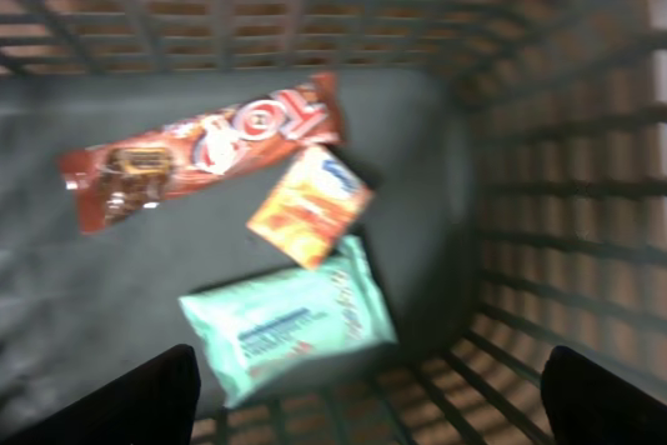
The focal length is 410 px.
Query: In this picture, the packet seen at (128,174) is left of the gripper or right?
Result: left
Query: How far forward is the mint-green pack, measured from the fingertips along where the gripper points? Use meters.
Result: approximately 0.156 metres
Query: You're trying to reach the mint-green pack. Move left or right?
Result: left
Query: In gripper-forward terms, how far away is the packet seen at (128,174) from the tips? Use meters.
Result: approximately 0.164 metres
